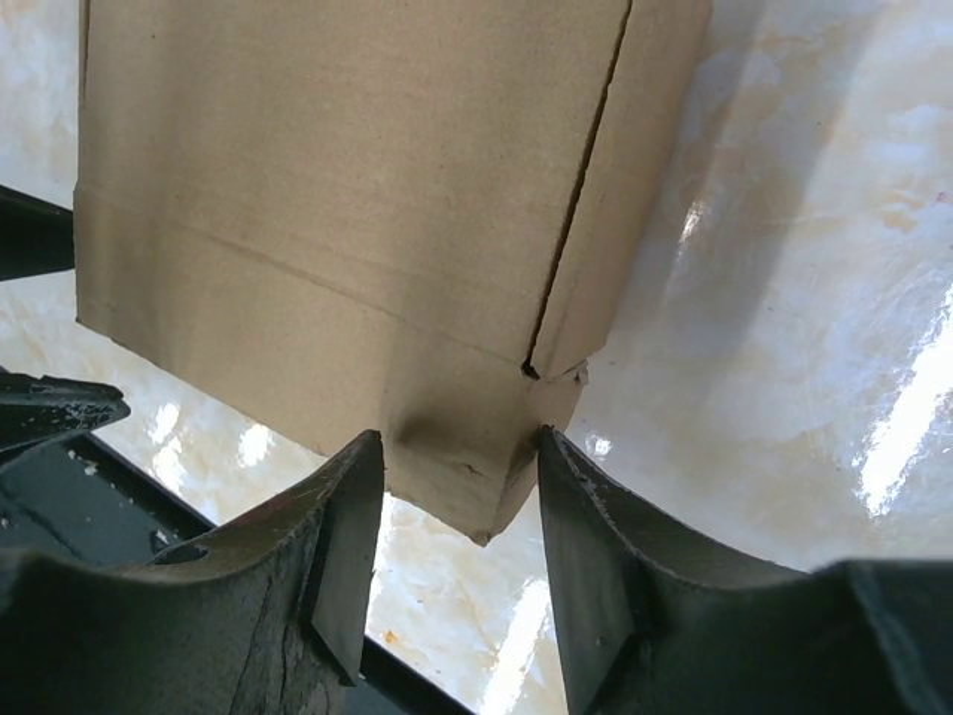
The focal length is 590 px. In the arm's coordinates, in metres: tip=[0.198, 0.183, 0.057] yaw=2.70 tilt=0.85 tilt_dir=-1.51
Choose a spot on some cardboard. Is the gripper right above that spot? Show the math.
Cardboard: pixel (362, 215)
Where the gripper would land: (461, 441)
Gap right in the image ≈ -0.024 m
Gap up in the image ≈ 0.056 m
Image right, in the arm's axes = (cos(yaw), sin(yaw)) = (cos(2.70), sin(2.70)) = (-0.904, 0.427)
Image up, in the arm's axes = (-sin(yaw), cos(yaw)) = (-0.427, -0.904)
Move = gap right * image right + gap up * image up = -0.024 * (-0.904, 0.427) + 0.056 * (-0.427, -0.904) = (-0.002, -0.061) m
Goal = tip + move = (0.198, 0.183) + (-0.002, -0.061) = (0.196, 0.122) m
Distance to move = sqrt((-0.002)^2 + (-0.061)^2) = 0.061 m
Lined up (within 0.02 m)? 0.061 >= 0.02, so no
